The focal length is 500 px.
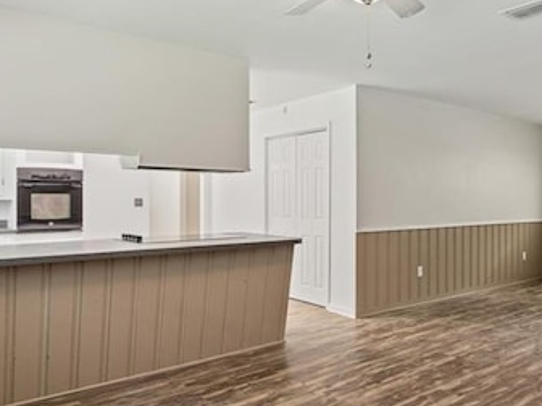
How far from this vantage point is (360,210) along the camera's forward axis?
5177 mm

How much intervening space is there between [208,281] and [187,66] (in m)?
1.70

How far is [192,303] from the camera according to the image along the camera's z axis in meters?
3.71

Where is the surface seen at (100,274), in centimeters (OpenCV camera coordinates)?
(-109, 46, 329)

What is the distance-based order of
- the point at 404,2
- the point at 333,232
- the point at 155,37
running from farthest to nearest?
the point at 333,232
the point at 155,37
the point at 404,2

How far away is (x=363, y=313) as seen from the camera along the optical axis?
203 inches

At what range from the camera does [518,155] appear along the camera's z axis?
7.14 m

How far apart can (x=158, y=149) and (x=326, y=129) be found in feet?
7.38

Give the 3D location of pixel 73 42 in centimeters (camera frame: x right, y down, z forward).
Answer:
(-134, -110, 345)

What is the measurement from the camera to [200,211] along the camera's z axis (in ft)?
25.1

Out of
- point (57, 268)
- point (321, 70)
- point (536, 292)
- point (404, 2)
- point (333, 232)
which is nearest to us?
point (404, 2)

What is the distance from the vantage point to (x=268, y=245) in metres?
4.00

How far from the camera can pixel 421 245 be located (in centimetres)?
575

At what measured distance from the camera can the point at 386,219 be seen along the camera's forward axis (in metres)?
5.41

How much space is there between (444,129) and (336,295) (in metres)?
2.52

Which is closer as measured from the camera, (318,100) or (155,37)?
(155,37)

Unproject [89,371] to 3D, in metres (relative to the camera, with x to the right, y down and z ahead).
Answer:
(-1.16, 1.08, 3.28)

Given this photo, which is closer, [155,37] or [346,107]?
[155,37]

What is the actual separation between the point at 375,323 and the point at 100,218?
3351mm

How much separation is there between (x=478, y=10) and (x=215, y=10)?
1675mm

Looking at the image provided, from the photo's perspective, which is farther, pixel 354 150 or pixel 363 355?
pixel 354 150

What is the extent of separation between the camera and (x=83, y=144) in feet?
11.5

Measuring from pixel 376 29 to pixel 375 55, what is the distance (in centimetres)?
64
